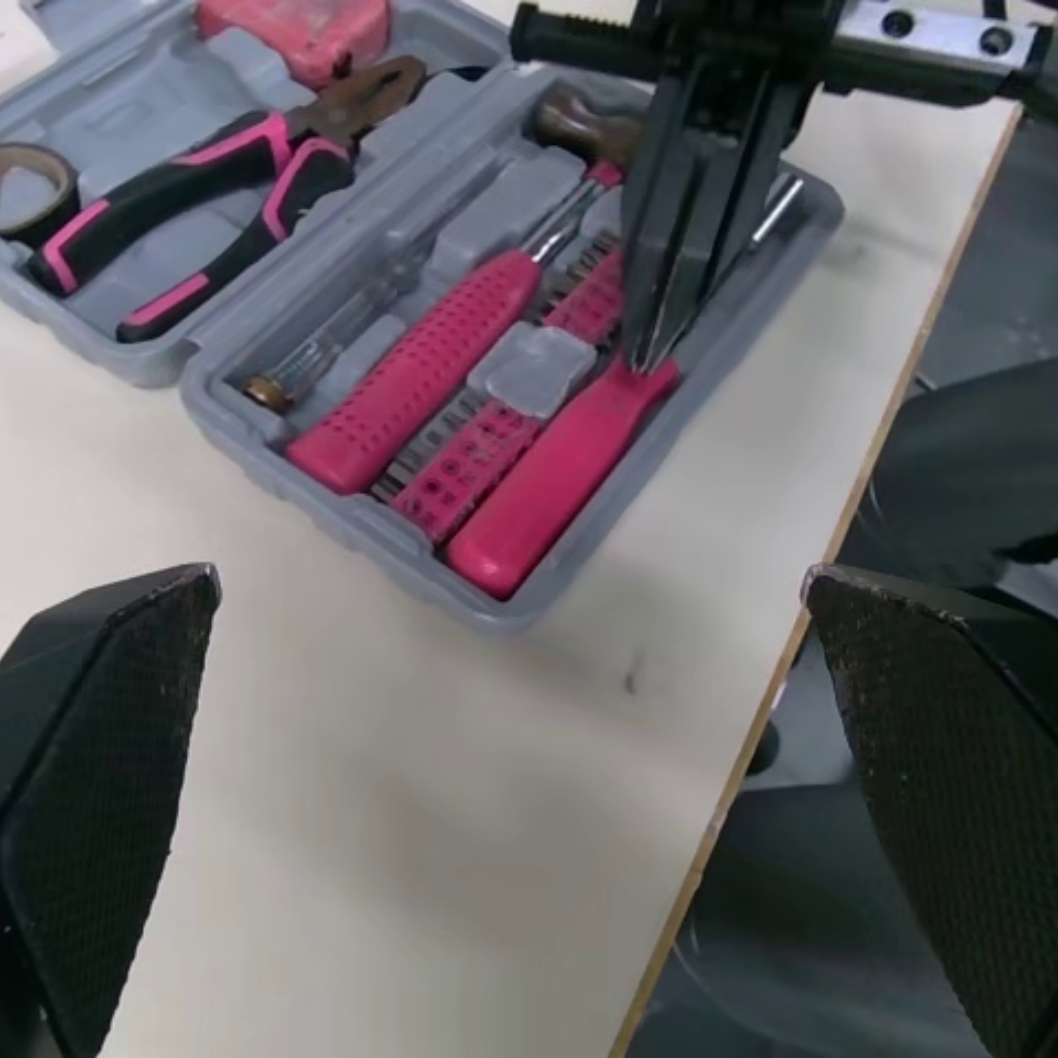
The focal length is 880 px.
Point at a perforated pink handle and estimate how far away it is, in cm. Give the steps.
Pixel: (415, 364)
Opposite edges: (395, 342), (449, 397)
Apparent size = sqrt((449 - 395)^2 + (397 - 342)^2) = 77 px
Real size ≈ 2.3 cm
Distance = focal length * real size / apparent size = 880 * 2.3 / 77 = 26.3 cm
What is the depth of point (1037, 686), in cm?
6.8
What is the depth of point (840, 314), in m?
0.298
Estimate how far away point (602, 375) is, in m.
0.251
